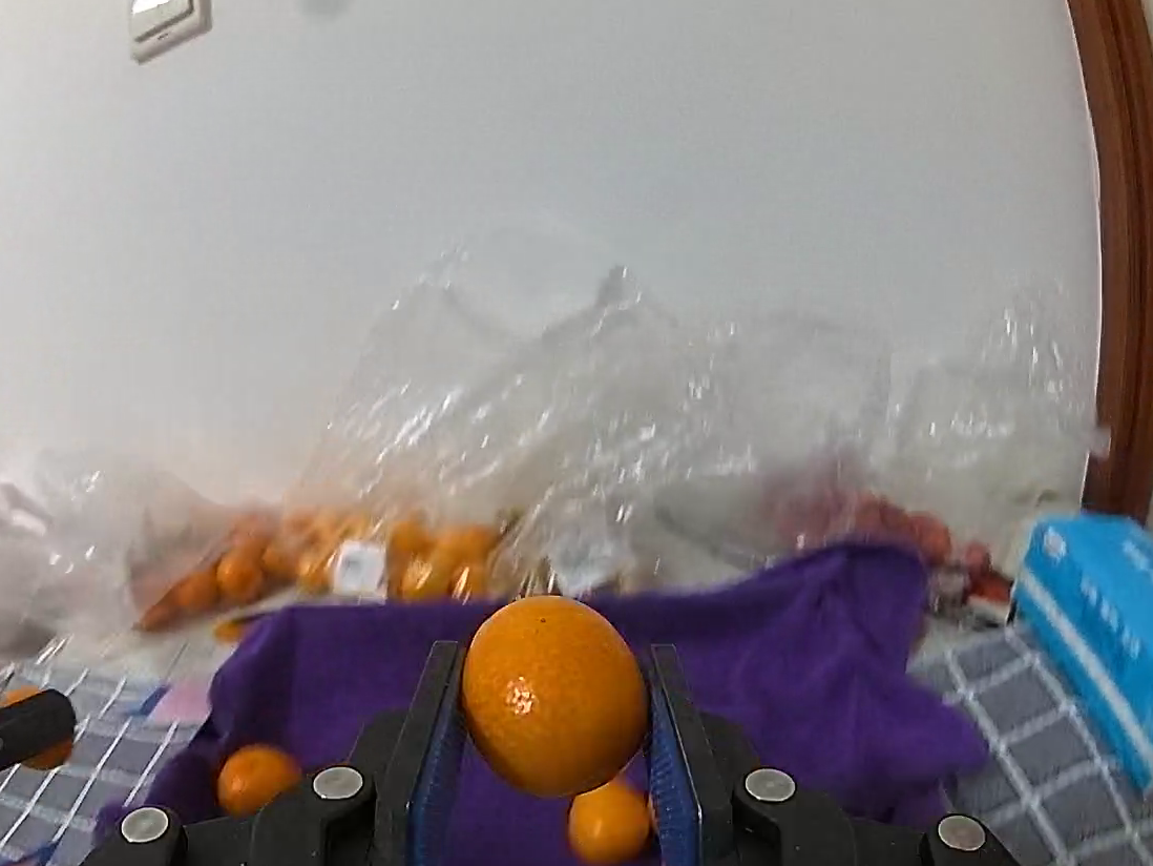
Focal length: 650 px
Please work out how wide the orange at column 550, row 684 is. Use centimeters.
Looks like 2.9 centimeters.
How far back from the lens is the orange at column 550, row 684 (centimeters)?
Somewhere near 9.7 centimeters.
